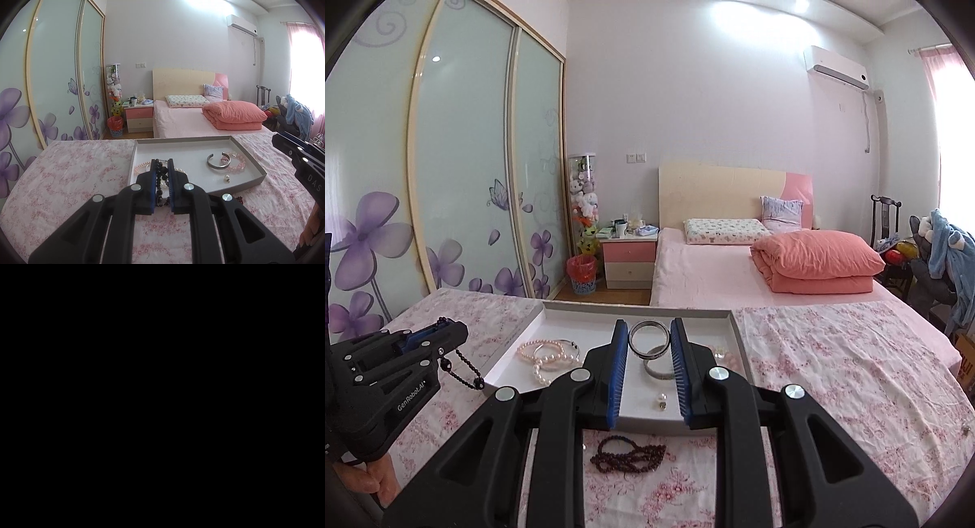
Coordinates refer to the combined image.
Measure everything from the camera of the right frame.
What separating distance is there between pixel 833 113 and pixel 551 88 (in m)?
2.780

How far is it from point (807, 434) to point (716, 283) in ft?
4.035

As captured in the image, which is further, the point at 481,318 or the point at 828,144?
the point at 828,144

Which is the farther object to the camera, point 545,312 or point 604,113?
point 604,113

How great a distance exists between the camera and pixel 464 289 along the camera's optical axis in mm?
1023

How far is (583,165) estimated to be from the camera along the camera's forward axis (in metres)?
1.999

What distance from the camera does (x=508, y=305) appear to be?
46.9cm

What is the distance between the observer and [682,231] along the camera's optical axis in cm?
210.4

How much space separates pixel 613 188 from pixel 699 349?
7.486 feet

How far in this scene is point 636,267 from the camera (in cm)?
207.0

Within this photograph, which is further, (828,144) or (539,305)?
(828,144)

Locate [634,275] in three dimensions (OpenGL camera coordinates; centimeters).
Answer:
(-13.0, -9.3, -209.6)

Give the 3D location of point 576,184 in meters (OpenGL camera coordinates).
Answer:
(-0.631, 0.684, -2.023)

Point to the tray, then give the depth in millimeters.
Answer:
(738,329), 332 millimeters

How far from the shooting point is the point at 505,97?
116.6 centimetres

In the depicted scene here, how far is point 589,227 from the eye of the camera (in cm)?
217.4

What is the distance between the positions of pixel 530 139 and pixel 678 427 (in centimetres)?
195.5

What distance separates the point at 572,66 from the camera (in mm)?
1813
